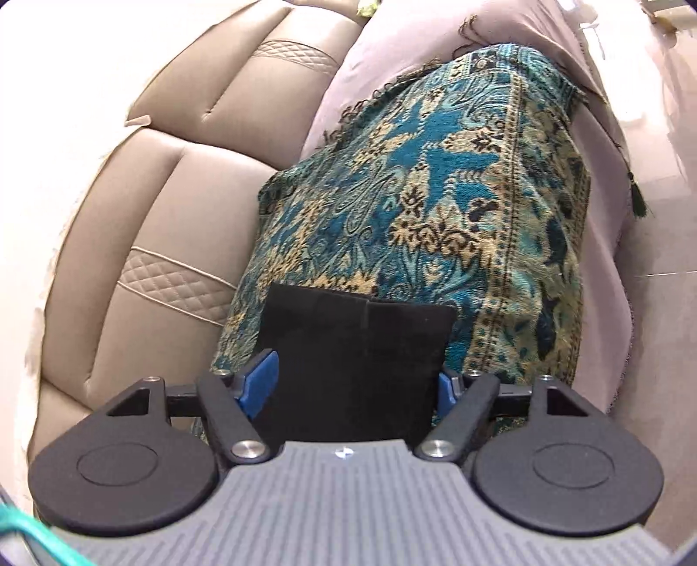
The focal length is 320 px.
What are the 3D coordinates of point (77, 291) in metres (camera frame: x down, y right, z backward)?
(0.037, -0.580, -0.526)

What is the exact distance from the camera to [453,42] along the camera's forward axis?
0.328m

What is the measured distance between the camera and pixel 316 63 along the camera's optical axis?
0.756m

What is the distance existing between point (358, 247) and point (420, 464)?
218 millimetres

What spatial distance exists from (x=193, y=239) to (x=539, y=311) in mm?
612

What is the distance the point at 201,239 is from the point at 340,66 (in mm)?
606

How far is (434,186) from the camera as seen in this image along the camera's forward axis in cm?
22.3

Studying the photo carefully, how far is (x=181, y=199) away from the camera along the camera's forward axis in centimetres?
61.6

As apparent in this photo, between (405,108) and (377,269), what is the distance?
20.6cm

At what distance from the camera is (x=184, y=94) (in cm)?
67.5

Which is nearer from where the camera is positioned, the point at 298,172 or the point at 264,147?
the point at 298,172

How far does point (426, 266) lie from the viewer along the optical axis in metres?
0.201

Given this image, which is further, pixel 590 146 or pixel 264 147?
pixel 264 147

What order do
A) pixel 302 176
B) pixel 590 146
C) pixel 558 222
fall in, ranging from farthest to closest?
pixel 302 176, pixel 590 146, pixel 558 222

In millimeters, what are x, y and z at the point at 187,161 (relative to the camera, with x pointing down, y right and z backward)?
(-260, -360, -650)

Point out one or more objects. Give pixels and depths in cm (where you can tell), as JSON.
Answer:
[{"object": "mauve cushion", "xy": [435, 39], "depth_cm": 35.4}, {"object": "pants", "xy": [353, 348]}, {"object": "throw", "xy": [458, 209], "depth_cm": 19.8}, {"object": "tiled floor", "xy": [666, 217]}]

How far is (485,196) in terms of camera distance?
0.188m

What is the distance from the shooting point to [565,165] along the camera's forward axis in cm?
19.1
